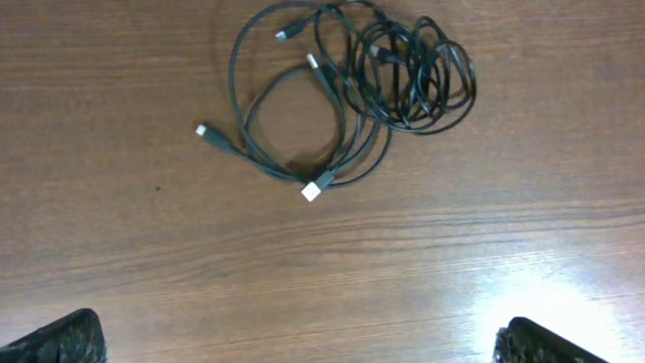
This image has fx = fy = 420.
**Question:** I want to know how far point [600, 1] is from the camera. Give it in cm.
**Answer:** Somewhere near 39.8 centimetres.

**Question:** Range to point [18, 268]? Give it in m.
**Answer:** I'd estimate 0.342 metres.

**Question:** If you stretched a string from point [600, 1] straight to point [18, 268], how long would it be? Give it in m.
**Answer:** About 0.573 metres.

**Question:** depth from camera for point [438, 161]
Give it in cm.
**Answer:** Looks like 38.6 centimetres.

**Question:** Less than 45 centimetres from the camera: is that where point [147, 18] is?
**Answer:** yes

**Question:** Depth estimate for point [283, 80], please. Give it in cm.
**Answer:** 36.2 centimetres.

